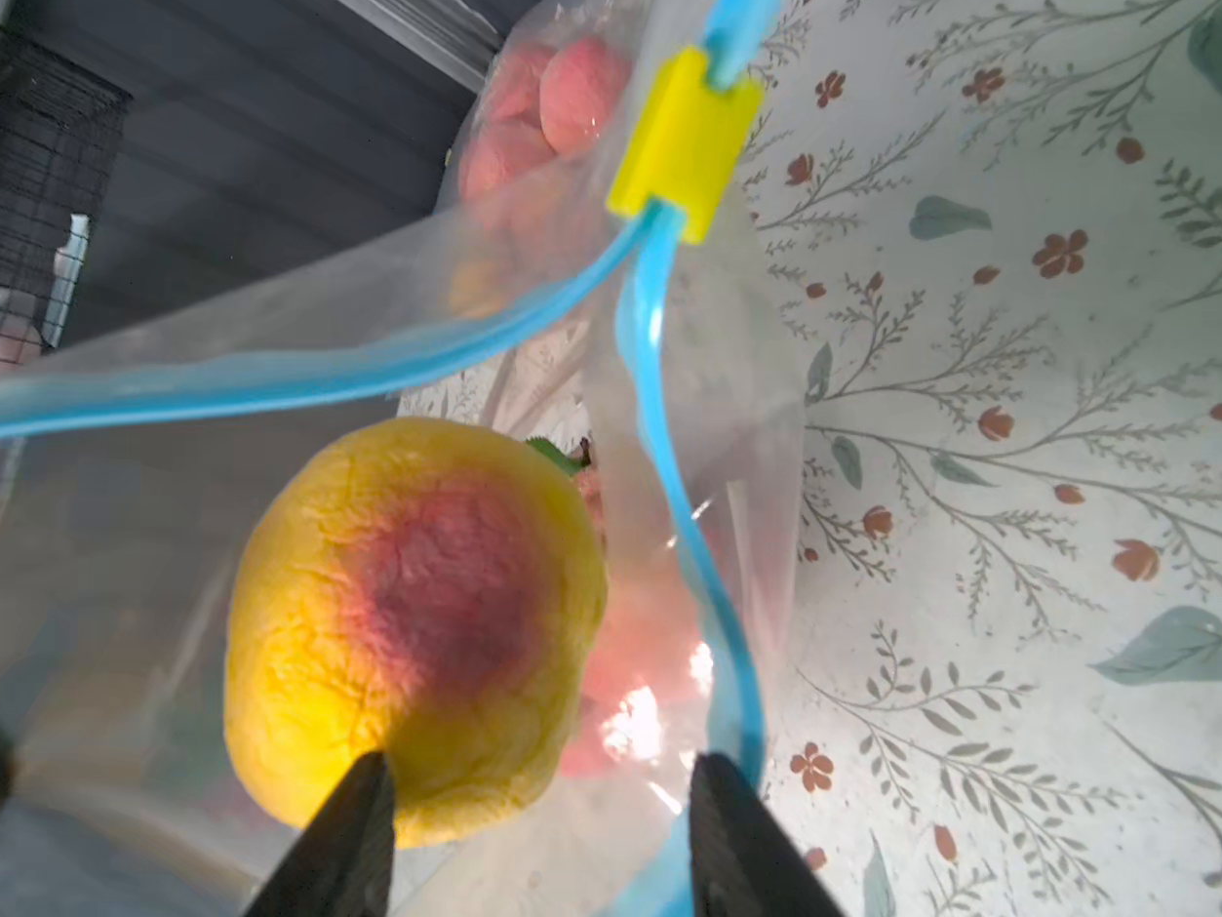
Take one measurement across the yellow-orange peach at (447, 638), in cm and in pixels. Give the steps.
True size ~ 5.9 cm
Edges: (231, 595), (585, 667)
Size in pixels = sqrt((585 - 231)**2 + (667 - 595)**2) = 361 px
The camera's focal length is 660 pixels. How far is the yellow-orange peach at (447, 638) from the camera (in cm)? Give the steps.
Distance from the camera = focal length * true size / size in pixels = 660 * 5.9 / 361 = 10.8 cm
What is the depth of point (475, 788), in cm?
9.9
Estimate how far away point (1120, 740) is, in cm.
19.2
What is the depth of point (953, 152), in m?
0.271
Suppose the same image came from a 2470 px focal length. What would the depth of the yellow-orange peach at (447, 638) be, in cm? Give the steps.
Distance from the camera = focal length * true size / size in pixels = 2470 * 5.9 / 361 = 40.4 cm
